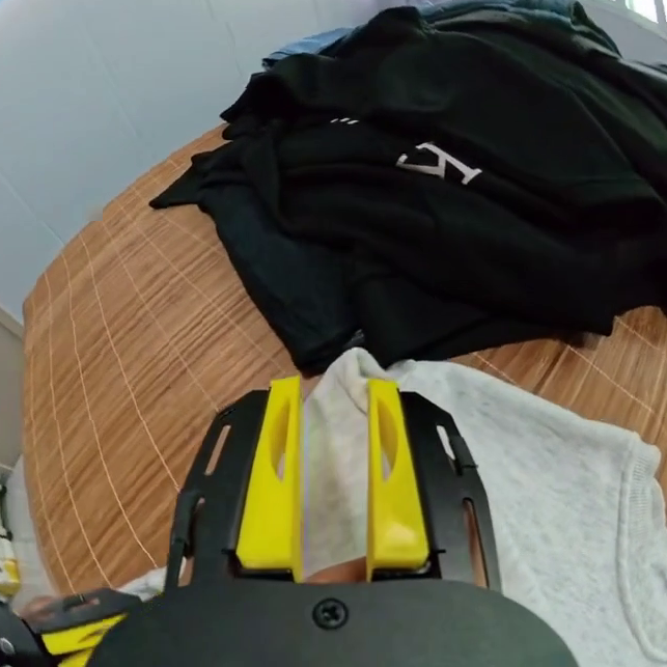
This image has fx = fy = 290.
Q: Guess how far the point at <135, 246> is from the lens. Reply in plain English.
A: The point at <135, 246> sits 47.0 cm from the camera.
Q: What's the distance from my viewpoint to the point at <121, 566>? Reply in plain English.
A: The point at <121, 566> lies at roughly 14.9 cm from the camera.
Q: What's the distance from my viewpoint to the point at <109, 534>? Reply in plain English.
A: The range from the camera to the point at <109, 534> is 16.8 cm.
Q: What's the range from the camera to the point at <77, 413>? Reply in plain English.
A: The point at <77, 413> sits 26.1 cm from the camera.
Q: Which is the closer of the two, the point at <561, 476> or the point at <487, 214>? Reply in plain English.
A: Between the point at <561, 476> and the point at <487, 214>, the one closer to the camera is the point at <561, 476>.
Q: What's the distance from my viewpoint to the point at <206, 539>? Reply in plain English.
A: The distance between the lens and the point at <206, 539> is 5.4 cm.
